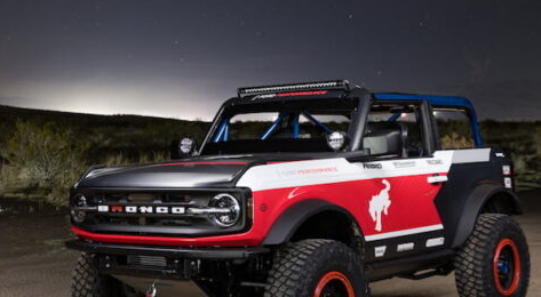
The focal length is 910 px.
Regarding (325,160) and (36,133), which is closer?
(325,160)

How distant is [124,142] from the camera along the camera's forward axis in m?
52.2

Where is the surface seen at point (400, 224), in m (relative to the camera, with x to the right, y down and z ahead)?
(1.09, 0.64, 7.71)

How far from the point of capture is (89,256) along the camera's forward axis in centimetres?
737

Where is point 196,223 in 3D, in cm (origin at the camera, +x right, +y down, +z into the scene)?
(-53, 54, 648)

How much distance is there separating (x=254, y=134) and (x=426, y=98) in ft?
171

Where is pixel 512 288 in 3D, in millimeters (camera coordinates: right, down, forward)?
(2301, 1333, 8854)

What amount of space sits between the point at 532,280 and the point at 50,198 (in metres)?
11.1

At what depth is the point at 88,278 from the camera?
24.6 feet

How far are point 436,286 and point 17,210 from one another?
9.56m

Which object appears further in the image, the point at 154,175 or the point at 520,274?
the point at 520,274

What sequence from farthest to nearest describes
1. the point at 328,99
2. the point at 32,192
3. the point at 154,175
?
1. the point at 32,192
2. the point at 328,99
3. the point at 154,175

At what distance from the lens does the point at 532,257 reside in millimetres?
12453

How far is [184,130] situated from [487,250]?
167 feet

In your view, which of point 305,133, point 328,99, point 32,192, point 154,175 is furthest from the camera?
point 32,192

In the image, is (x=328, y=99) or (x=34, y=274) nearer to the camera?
(x=328, y=99)

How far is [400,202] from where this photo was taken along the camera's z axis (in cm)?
774

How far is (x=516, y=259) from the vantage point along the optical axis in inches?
354

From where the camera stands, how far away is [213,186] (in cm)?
636

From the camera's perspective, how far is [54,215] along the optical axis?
1688cm

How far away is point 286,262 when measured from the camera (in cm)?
643

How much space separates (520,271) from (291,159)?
3048 millimetres

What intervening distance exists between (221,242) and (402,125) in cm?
248
